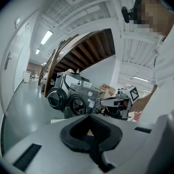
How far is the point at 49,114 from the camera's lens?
972 mm

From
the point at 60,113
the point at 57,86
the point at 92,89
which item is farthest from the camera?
the point at 57,86

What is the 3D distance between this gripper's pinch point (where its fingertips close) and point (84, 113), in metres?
0.756

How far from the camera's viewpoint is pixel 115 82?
2.492 meters

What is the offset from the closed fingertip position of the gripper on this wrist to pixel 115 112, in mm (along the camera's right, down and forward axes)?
(135, 76, 113)

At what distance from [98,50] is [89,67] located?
940mm

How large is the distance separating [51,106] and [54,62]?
1600 millimetres

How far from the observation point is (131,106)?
0.182 m

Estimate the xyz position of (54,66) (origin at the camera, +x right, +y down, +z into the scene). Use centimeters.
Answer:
(-126.0, -79.2, 171.1)

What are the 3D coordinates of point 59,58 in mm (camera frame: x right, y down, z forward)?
(-1023, -1036, 1632)

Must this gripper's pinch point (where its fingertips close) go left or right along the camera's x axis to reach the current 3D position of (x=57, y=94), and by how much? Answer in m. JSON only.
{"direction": "left", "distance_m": 0.554}

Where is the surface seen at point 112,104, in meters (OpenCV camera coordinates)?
(0.110, 0.074, 0.200)

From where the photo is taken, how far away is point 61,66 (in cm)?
191.3

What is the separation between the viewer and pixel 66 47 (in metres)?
1.538

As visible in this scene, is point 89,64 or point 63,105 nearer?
point 63,105

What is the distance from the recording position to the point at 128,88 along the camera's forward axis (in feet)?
0.702

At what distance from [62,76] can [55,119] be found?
1.065m

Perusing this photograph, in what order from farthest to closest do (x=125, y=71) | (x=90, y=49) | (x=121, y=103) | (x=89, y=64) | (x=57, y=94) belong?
(x=125, y=71), (x=89, y=64), (x=90, y=49), (x=57, y=94), (x=121, y=103)

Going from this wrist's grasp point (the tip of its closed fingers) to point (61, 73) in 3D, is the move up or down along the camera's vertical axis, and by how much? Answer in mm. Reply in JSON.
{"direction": "up", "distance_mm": 424}

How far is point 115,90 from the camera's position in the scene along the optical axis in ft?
5.860

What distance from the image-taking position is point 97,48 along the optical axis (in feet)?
5.084

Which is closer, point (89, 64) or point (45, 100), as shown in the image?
point (45, 100)

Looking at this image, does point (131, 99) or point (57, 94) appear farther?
point (57, 94)

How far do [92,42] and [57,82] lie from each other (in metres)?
1.620

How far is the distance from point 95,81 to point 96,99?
1626mm

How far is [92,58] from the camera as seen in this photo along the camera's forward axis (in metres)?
2.023

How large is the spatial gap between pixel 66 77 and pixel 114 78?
2.004 m
